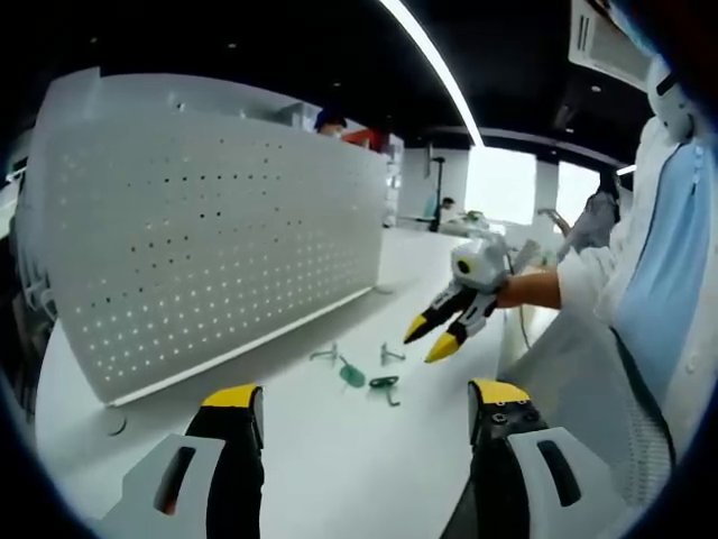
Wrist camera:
Input: How much greater is the camera distance to the spot at pixel (420,271) than to the perforated plate @ (213,247)? (in inches) Format: JSON
Output: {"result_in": 23.3}
Input: Is the spot at pixel (394,437) set back farther from the camera than the spot at pixel (407,154)? Format: JSON
Output: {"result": false}
Input: From the camera's point of view, is the spot at pixel (555,347) more than 5 inches away? Format: JSON
Output: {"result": true}
